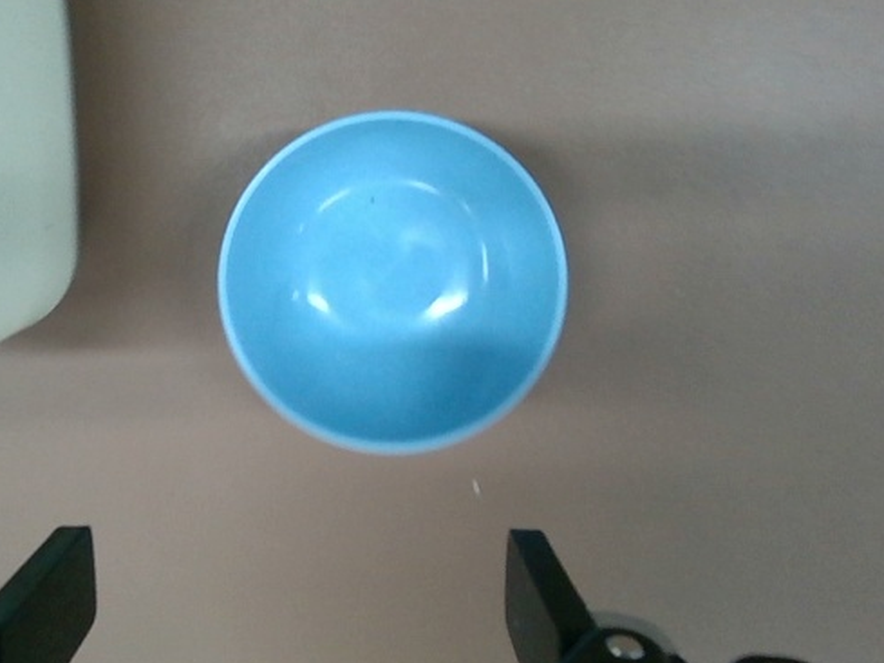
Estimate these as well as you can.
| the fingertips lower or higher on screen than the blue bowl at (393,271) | lower |
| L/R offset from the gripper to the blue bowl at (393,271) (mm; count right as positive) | 32 |
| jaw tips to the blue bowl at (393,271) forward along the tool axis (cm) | 16 |
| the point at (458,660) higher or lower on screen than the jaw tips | lower |
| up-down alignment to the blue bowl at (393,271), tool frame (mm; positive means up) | 64 |
